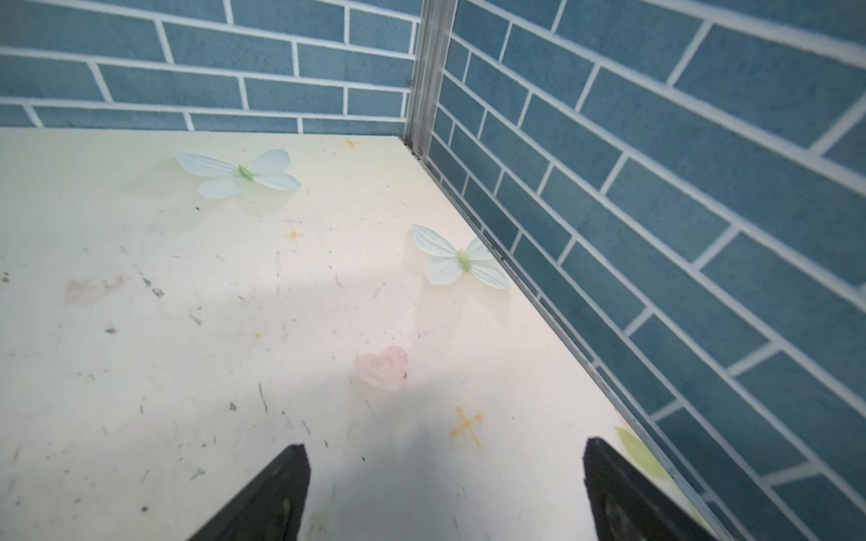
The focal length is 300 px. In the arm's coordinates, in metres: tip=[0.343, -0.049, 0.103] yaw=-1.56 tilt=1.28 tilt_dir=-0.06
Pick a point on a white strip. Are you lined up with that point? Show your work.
White strip: at (732, 231)
Where the gripper would land, going straight down: (399, 523)
Gap right in the image ≈ 0.207 m
Gap up in the image ≈ 0.146 m
Image right, in the arm's axes = (cos(yaw), sin(yaw)) = (cos(-1.56), sin(-1.56)) = (0.011, -1.000)
Image up, in the arm's axes = (-sin(yaw), cos(yaw)) = (1.000, 0.011)
Move = gap right · image right + gap up · image up = 0.207 · (0.011, -1.000) + 0.146 · (1.000, 0.011) = (0.148, -0.205) m
New position = tip + move = (0.343, -0.049) + (0.148, -0.205) = (0.491, -0.254) m
Length of the move = √(0.148² + (-0.205)²) = 0.253 m
Lined up (within 0.02 m)? 0.253 ≥ 0.02, so no
